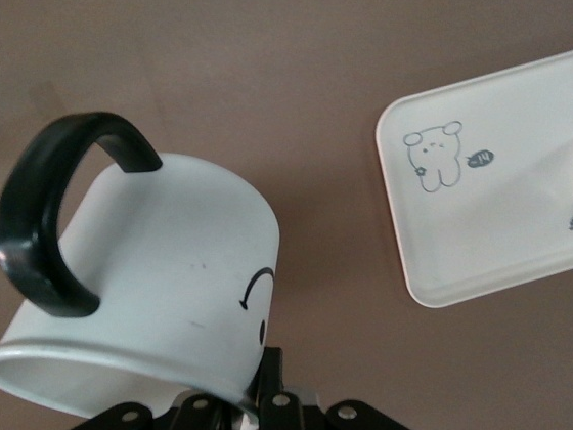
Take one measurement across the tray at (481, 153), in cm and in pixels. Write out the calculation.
Physical size ≈ 21.8 cm
Opposite edges: (480, 78), (536, 278)
Size in pixels = √((536 - 480)² + (278 - 78)²) = 208 px
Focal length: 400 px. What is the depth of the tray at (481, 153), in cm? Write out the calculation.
Distance from the camera = focal length × physical size / size in pixels = 400 × 21.8 / 208 = 41.9 cm
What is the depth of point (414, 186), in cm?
39.3
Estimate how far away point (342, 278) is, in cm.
41.0
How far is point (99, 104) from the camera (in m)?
0.354
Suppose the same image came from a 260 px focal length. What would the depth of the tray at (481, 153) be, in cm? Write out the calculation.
Distance from the camera = focal length × physical size / size in pixels = 260 × 21.8 / 208 = 27.2 cm
